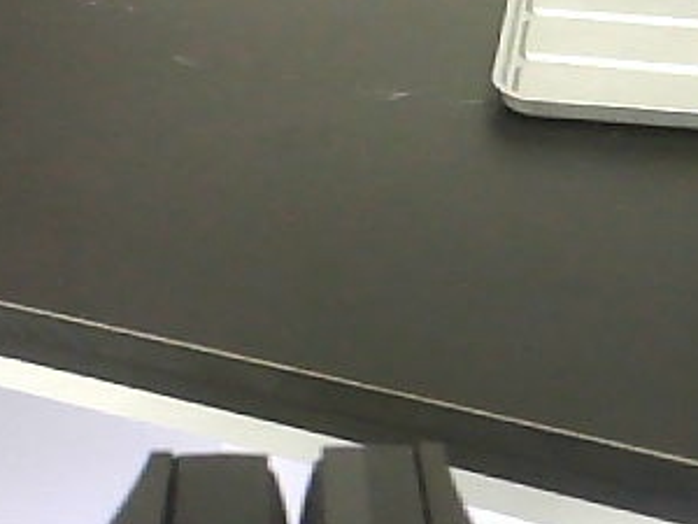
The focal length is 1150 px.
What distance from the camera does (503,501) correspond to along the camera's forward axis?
0.337m

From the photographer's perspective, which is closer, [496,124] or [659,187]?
[659,187]

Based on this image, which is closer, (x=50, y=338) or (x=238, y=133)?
(x=50, y=338)

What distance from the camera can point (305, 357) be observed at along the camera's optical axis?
33.9 cm

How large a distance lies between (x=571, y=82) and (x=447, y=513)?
0.379m

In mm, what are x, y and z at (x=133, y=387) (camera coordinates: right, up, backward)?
(-68, -41, -364)

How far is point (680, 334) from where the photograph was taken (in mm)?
345

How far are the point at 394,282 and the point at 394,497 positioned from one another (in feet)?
0.850

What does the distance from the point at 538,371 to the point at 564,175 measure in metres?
0.104

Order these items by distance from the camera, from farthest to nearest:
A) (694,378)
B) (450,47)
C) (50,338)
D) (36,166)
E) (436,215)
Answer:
(450,47) → (36,166) → (436,215) → (50,338) → (694,378)

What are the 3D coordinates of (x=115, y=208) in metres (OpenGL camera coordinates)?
(-0.082, 0.019, -0.401)

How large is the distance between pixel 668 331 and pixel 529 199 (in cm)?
7.6

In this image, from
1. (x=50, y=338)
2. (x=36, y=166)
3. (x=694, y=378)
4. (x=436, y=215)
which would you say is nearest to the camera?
(x=694, y=378)

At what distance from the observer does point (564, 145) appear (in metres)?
0.429

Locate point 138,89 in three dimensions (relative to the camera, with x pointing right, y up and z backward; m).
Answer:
(-0.087, 0.071, -0.470)

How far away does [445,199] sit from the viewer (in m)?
0.402

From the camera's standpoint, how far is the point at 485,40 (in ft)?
1.634

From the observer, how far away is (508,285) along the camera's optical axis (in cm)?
36.4

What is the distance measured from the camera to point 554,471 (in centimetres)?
32.3

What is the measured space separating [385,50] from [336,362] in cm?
19.8

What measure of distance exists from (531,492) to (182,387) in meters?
0.110

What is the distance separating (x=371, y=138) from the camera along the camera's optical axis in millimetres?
436
